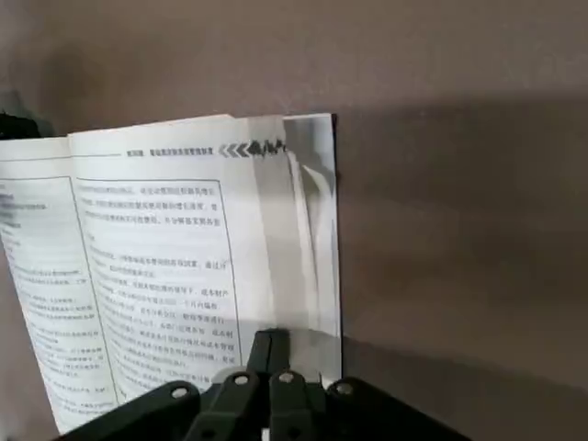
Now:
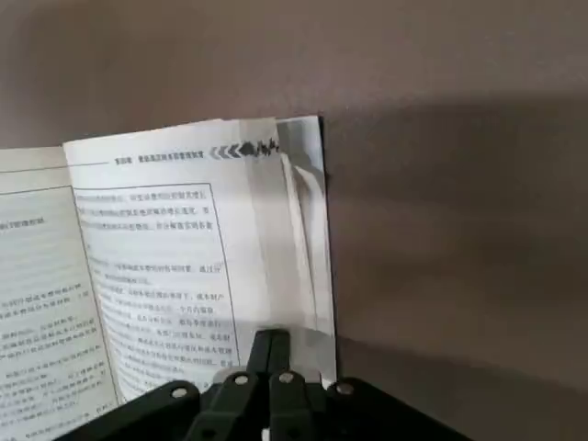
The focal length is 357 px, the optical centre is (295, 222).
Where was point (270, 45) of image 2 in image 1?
[276, 43]
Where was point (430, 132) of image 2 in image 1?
[439, 131]
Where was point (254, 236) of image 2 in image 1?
[261, 236]
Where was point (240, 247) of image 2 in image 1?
[246, 247]
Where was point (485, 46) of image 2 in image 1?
[497, 43]
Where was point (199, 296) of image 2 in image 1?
[204, 291]
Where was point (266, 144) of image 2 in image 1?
[273, 143]
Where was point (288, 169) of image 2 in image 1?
[296, 169]
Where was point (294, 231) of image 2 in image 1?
[301, 231]
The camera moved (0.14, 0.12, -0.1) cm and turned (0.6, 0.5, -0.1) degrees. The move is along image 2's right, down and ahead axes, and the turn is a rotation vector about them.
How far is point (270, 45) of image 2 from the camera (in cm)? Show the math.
Same point in image 1: (276, 43)
Lens distortion: small
With the camera's turn undone = (276, 43) rotated by (-0.6, -0.5, 0.1) degrees = (273, 48)
Disparity in x = 273 - 270 = 3 px, too small to triangulate
Depth ≈ 13.5 cm
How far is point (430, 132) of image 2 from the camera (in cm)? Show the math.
Same point in image 1: (439, 131)
Lens distortion: small
With the camera's turn undone = (439, 131) rotated by (-0.6, -0.5, 0.1) degrees = (435, 136)
Disparity in x = 435 - 430 = 5 px, too small to triangulate
Depth ≈ 10.8 cm
